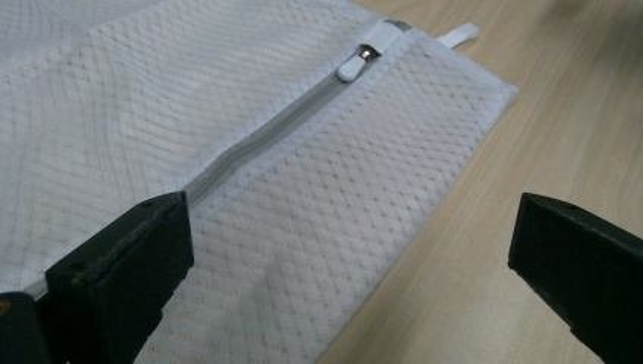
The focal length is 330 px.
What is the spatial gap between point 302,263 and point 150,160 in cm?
8.6

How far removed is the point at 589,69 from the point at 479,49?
0.071 meters

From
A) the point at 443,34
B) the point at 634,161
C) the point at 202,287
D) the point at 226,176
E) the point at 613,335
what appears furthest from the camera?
the point at 443,34

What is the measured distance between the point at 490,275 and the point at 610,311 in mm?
75

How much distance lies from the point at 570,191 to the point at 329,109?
125mm

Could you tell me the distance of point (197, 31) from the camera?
0.655 ft

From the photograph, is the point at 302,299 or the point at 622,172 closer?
the point at 302,299

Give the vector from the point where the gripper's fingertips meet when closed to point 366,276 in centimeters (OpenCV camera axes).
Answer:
(0.8, 3.0, 1.6)

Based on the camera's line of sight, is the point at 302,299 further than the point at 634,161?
No

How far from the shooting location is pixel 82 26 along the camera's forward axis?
0.197 meters

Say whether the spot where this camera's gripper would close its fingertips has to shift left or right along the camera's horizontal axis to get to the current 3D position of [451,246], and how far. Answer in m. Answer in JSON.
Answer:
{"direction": "right", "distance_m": 0.046}

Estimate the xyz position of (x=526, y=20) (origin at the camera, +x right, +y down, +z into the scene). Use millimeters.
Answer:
(147, -116, 234)

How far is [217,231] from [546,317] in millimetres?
135

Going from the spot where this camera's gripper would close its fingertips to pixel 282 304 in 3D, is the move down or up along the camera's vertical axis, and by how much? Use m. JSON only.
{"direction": "down", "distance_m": 0.038}

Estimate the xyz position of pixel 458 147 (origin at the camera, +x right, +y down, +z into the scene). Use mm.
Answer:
(69, -17, 166)

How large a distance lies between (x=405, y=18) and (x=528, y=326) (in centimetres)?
19.7

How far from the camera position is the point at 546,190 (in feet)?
0.522

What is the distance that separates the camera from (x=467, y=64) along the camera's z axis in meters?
0.196

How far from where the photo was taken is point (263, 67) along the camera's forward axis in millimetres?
186

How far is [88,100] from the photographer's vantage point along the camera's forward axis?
0.168m

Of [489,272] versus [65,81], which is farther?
[65,81]

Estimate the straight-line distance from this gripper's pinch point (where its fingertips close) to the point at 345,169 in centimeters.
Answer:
4.2

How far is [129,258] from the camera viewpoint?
0.064m

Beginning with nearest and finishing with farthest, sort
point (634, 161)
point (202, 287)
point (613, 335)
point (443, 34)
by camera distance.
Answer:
point (613, 335) < point (202, 287) < point (634, 161) < point (443, 34)

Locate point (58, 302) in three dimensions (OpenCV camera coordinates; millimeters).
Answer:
(-44, 20, 55)

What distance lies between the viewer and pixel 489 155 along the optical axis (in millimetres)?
167

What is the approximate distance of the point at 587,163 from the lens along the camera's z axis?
170 millimetres
